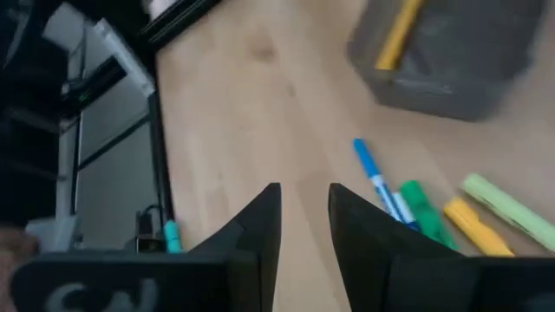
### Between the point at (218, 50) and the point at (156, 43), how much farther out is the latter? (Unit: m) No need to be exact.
0.08

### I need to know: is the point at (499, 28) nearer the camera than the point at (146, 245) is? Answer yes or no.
Yes.

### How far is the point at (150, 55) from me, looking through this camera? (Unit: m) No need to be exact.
0.58

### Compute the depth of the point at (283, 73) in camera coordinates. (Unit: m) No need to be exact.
0.40

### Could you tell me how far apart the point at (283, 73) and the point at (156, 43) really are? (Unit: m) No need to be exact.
0.33

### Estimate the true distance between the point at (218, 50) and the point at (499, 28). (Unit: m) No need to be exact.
0.40

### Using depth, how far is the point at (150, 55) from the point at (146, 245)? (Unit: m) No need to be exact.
0.40

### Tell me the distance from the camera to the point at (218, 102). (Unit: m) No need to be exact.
0.45

